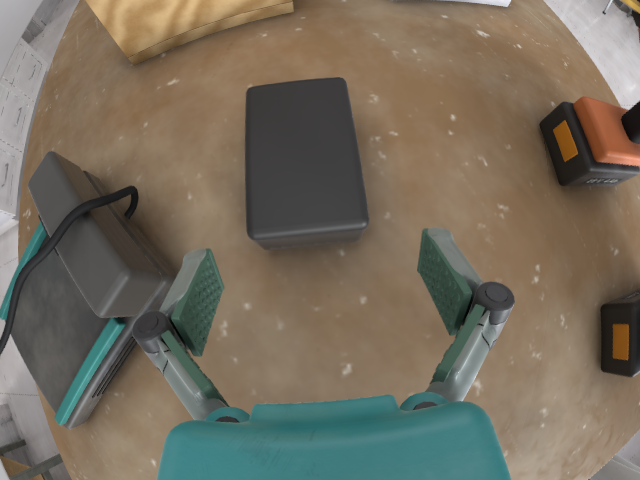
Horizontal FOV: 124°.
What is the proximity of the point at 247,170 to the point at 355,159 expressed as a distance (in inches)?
2.63

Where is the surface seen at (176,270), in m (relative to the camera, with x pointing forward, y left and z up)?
(0.214, 0.114, -0.024)

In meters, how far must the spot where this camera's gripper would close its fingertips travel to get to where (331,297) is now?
0.080

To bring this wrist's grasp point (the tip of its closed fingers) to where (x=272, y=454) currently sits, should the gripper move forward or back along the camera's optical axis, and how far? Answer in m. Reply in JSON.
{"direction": "back", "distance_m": 0.093}

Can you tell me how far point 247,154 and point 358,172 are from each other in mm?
70

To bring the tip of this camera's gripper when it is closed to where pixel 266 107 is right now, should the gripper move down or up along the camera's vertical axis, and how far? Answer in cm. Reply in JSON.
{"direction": "up", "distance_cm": 9.8}

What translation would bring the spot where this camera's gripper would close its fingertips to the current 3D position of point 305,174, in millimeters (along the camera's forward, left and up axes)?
(37, 8, 48)

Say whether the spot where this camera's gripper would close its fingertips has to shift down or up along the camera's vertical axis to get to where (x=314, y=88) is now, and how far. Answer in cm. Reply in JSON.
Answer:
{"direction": "up", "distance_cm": 11.3}

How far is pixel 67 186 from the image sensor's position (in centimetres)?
15.2

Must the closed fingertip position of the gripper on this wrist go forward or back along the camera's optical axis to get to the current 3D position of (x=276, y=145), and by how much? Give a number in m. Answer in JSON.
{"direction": "forward", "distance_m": 0.041}

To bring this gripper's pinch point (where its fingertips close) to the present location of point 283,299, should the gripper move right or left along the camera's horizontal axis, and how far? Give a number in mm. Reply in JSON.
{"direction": "left", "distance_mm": 25}

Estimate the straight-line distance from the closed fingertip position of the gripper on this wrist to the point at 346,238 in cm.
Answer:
6.1

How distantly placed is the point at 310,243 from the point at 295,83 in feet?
0.372

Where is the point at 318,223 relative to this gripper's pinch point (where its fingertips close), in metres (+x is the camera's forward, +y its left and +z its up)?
(0.032, 0.000, 0.018)

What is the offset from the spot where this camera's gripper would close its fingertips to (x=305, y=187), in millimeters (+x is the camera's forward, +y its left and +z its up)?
(36, 8, 40)

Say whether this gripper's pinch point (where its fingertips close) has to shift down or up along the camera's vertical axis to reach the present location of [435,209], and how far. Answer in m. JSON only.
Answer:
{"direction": "up", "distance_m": 0.033}

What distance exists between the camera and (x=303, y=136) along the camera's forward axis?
0.178 m

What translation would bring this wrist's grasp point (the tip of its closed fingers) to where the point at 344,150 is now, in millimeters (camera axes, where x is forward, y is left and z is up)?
(40, -16, 64)

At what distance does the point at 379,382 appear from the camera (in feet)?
0.644

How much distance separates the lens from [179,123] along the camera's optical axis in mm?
240
